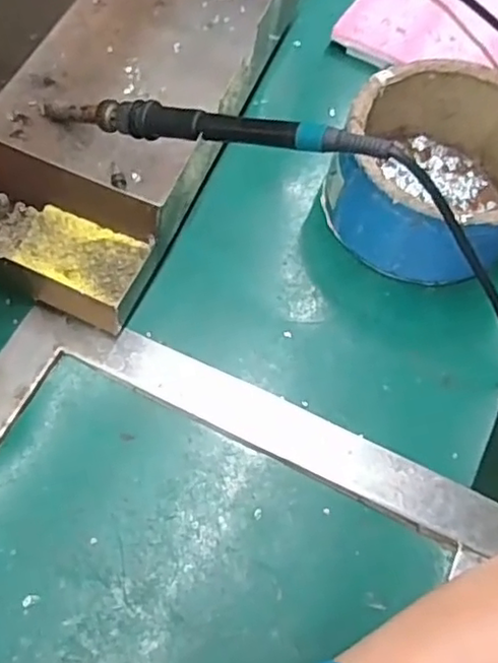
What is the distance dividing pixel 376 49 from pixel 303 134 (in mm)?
197

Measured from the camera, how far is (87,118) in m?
0.41

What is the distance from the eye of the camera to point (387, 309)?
410 mm

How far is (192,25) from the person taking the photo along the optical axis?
0.50m

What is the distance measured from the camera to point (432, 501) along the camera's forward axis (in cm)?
35.2

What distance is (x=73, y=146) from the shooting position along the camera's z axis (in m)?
0.43

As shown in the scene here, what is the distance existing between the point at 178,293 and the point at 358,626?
20.9 centimetres

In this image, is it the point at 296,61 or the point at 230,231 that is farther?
the point at 296,61

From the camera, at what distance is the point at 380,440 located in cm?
36.6

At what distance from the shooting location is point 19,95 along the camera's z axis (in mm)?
448

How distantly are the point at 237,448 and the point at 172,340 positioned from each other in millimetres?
75

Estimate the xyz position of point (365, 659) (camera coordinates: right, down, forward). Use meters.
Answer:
(0.047, 0.137, 0.266)

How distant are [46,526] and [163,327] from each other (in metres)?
0.13

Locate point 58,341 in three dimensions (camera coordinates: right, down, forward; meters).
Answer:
(-0.114, 0.006, 0.371)

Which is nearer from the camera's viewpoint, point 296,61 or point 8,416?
point 8,416

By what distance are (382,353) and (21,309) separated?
21.8cm

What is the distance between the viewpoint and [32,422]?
34.7 cm

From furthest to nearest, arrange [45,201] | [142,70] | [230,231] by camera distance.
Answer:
[142,70], [230,231], [45,201]

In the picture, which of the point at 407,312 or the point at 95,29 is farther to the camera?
the point at 95,29

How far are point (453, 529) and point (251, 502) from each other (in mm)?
105

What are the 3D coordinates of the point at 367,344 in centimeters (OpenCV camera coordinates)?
(6.8, 0.9, 39.6)

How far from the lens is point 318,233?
427 mm

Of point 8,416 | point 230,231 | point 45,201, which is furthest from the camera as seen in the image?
point 230,231
